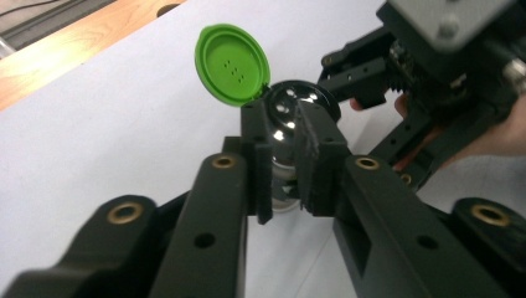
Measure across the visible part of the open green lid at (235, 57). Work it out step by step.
True span ≈ 3.8 cm
Opposite edges: (205, 88), (254, 39)
Span in pixels = √((254 − 205)² + (88 − 39)²) = 69 px
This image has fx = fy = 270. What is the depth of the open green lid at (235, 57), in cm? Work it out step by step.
Depth = focal length × true span ÷ span in pixels = 270 × 3.8 ÷ 69 = 14.9 cm
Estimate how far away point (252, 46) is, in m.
0.14
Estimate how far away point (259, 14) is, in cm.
34.0
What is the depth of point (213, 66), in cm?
13.8
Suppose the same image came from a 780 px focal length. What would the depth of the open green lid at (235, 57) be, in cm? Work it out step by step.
Depth = focal length × true span ÷ span in pixels = 780 × 3.8 ÷ 69 = 43.0 cm
